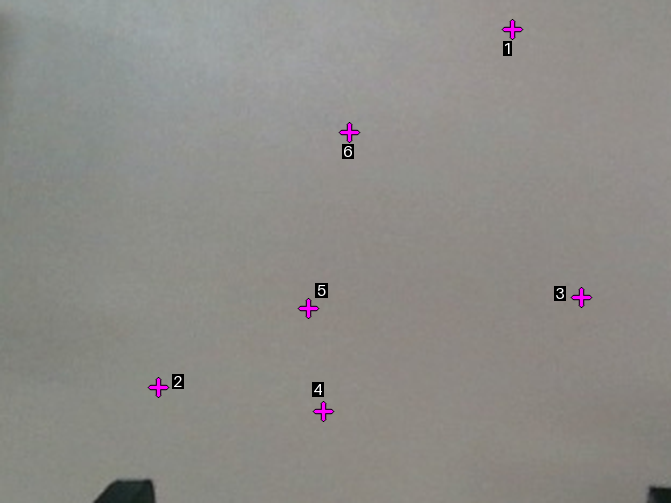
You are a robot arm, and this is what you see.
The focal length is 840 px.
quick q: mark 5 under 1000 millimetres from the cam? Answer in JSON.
{"estimate": true}
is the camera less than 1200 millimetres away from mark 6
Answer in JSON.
{"estimate": true}
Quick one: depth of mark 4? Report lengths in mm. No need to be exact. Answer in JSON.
{"estimate_mm": 606}
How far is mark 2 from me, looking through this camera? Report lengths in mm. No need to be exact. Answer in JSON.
{"estimate_mm": 626}
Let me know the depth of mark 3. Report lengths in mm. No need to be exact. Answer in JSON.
{"estimate_mm": 566}
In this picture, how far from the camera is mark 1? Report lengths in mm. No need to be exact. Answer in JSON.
{"estimate_mm": 557}
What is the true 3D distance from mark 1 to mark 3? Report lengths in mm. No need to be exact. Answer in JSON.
{"estimate_mm": 193}
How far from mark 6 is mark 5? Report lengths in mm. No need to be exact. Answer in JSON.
{"estimate_mm": 127}
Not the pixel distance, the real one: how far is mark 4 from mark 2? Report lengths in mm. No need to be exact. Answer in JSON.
{"estimate_mm": 120}
